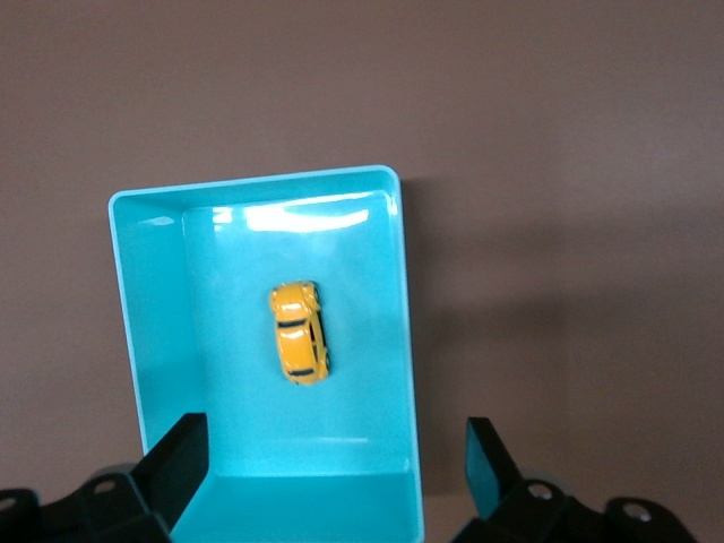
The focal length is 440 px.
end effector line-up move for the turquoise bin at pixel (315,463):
Left by 5 cm, then down by 17 cm.
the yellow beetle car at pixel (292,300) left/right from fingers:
Left by 6 cm.
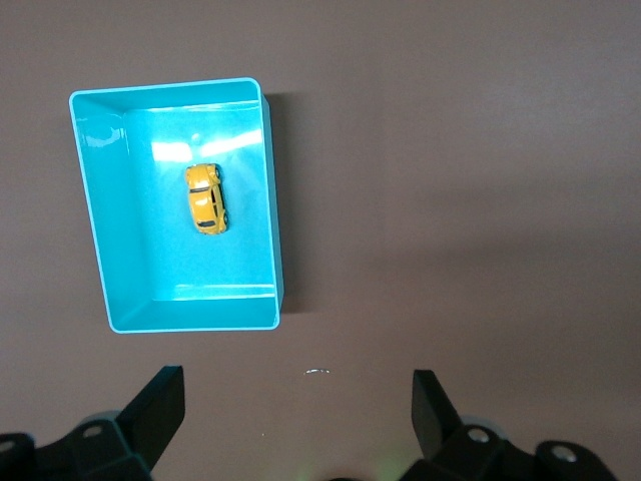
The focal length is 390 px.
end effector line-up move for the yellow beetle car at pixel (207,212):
Left by 16 cm, then up by 7 cm.
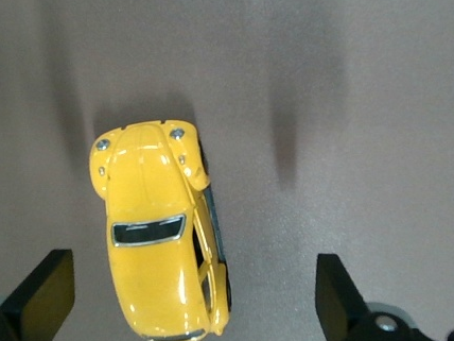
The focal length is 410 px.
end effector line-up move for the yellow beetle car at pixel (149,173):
Left by 2 cm, then up by 4 cm.
